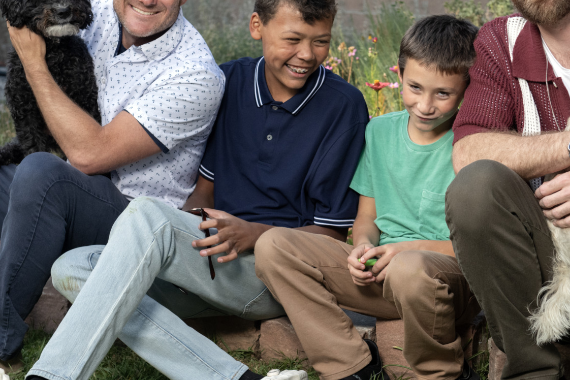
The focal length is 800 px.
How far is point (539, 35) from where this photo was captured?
245 cm

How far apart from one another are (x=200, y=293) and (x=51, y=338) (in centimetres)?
50

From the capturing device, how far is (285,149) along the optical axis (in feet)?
9.32

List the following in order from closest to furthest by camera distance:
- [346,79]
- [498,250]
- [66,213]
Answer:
[498,250]
[66,213]
[346,79]

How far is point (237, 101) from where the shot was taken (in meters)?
2.95

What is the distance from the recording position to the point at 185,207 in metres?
2.99

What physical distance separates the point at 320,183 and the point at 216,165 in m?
0.42

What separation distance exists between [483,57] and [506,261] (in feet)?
2.26

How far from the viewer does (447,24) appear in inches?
103

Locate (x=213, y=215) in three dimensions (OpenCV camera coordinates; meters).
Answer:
(-0.23, 0.08, 2.61)

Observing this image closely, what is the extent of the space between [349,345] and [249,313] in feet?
1.38

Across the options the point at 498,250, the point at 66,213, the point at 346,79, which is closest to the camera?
the point at 498,250

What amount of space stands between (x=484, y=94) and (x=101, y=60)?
1474 mm

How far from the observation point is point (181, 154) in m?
2.92

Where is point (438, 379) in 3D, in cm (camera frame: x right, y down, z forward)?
(47, 58, 247)

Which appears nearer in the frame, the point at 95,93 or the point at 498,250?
the point at 498,250

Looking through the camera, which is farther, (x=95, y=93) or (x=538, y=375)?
(x=95, y=93)

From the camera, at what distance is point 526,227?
2232 millimetres

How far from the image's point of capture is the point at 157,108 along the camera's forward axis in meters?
2.75

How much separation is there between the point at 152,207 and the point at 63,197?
0.32 meters

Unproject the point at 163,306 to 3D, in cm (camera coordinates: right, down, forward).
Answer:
(-39, 37, 263)

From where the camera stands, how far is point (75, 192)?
2.65 meters

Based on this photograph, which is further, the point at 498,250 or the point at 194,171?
the point at 194,171
